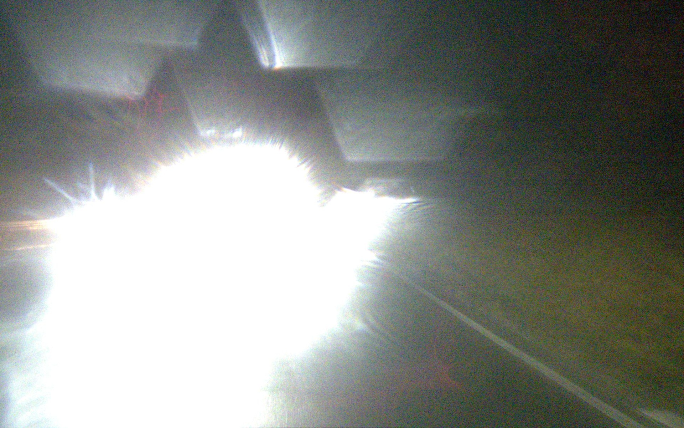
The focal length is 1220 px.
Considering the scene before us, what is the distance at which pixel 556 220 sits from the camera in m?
28.0

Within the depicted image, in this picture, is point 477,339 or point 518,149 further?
point 518,149

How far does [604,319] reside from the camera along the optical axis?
14.6 metres

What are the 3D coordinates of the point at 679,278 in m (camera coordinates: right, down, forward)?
(4.27, 0.85, 15.33)

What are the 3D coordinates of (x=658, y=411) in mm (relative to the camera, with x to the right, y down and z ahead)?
(2312, 1456, 8868)

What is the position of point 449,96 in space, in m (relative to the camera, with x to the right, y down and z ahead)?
(4.41, -4.53, 49.03)

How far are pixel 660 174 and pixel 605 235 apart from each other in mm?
3842

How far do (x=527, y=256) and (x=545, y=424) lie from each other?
640 inches

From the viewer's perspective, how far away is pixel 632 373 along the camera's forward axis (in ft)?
34.2

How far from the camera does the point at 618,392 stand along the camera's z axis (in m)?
9.81

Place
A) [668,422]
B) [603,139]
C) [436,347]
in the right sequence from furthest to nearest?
[603,139]
[436,347]
[668,422]

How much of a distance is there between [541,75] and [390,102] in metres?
36.6

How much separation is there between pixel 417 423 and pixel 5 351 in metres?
5.14

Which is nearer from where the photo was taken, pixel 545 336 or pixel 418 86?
pixel 545 336

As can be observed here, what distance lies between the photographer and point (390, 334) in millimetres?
14284

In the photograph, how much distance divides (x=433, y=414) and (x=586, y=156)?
23477mm

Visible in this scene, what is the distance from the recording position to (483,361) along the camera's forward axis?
12031mm

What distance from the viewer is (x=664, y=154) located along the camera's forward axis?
26.4 meters

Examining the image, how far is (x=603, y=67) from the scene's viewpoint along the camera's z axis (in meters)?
31.9

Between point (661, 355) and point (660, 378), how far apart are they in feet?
3.90

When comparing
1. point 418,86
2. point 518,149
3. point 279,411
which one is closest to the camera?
point 279,411

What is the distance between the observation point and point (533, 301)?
18.3m

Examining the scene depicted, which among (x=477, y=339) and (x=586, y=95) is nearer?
(x=477, y=339)
